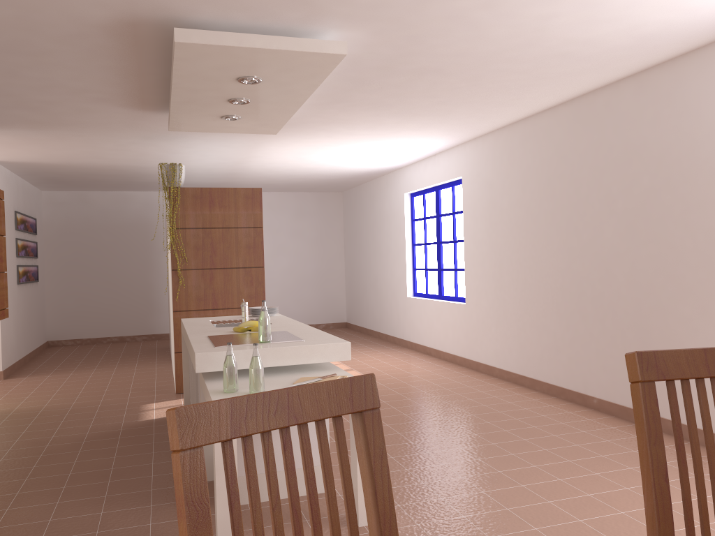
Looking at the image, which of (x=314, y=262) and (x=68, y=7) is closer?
(x=68, y=7)

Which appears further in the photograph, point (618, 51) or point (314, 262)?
point (314, 262)

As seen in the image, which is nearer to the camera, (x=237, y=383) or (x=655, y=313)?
(x=237, y=383)

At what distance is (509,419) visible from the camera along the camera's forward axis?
468 cm

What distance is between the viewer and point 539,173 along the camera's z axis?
18.1 feet

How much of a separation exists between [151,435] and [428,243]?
180 inches

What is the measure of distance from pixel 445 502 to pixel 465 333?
394 cm

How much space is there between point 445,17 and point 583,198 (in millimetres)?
2314

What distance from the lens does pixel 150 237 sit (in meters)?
10.4

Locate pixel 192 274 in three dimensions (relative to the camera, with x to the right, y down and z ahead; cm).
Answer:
(-161, 6, 603)

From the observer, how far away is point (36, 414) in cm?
533

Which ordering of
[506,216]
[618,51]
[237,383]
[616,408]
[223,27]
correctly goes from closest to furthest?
[237,383], [223,27], [618,51], [616,408], [506,216]

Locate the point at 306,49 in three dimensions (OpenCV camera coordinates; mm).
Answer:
(-272, -1162, 3286)

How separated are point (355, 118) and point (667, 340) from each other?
3.07 meters

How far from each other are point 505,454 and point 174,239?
3.71m

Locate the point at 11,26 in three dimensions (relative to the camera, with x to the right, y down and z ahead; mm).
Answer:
(-1775, -1241, 3176)

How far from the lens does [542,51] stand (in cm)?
384

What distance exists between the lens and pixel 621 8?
10.5ft

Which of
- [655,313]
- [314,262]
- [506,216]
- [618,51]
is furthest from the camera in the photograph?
[314,262]

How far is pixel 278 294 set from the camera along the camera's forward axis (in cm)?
1105

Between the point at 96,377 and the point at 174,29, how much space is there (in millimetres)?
5089

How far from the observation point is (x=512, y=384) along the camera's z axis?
19.6ft

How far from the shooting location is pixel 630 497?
3.13 metres
